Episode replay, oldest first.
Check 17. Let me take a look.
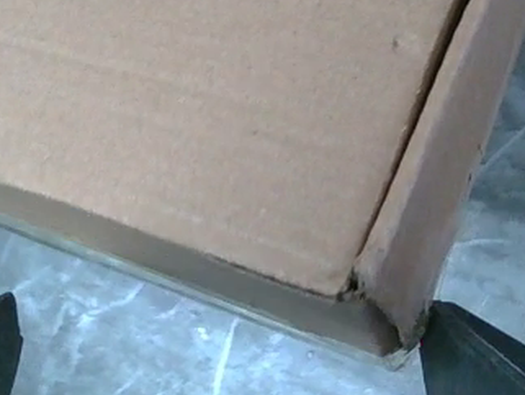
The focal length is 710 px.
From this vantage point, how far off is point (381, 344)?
12.9 cm
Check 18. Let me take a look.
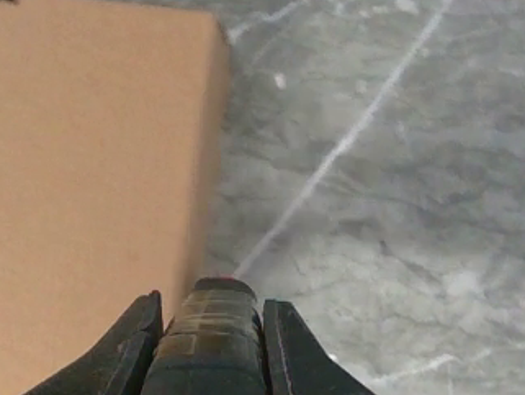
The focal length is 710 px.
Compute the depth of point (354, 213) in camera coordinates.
27.2 cm
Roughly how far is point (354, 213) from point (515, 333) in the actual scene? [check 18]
7.7 cm
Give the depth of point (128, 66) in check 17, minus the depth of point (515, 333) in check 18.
-14.8 cm
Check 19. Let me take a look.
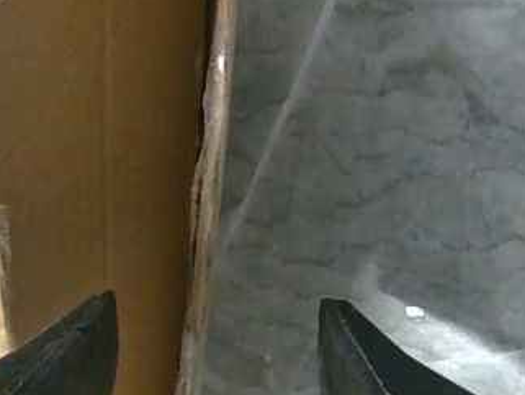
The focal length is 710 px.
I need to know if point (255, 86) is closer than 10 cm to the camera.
No
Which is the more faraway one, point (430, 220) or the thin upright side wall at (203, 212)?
The thin upright side wall at (203, 212)
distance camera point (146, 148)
15.6 cm
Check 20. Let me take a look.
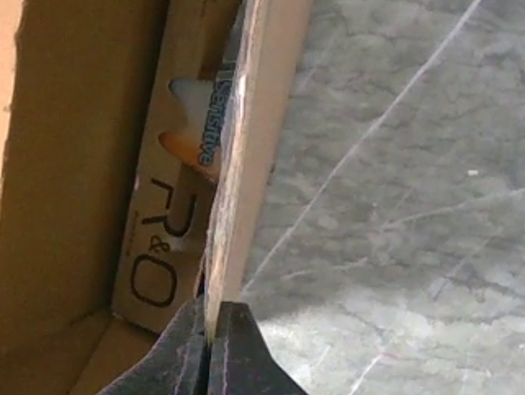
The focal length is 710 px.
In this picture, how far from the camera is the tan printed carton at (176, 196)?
29.4 cm
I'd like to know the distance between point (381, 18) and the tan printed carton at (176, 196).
12.9 cm
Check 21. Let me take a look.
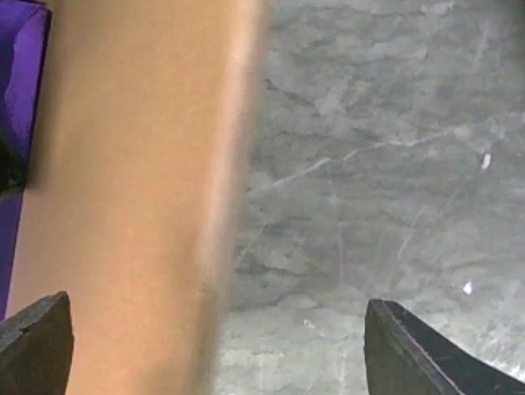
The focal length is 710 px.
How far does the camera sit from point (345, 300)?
37.3 cm
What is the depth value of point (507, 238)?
37.6 cm
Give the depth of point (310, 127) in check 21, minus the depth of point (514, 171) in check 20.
5.0 cm
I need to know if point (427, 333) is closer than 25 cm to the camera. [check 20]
No
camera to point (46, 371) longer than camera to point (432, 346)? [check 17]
Yes
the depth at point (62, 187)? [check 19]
13.9 cm
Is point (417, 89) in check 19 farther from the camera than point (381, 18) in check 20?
No
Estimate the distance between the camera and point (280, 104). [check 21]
37.8 cm
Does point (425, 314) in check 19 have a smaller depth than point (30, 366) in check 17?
Yes
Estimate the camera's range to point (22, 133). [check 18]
21.0 cm
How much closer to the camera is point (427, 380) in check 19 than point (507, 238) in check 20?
23.7 cm
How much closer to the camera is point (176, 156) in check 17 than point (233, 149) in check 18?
15.6 cm
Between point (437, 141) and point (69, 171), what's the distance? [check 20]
17.8 cm
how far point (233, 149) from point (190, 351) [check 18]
17.1 cm
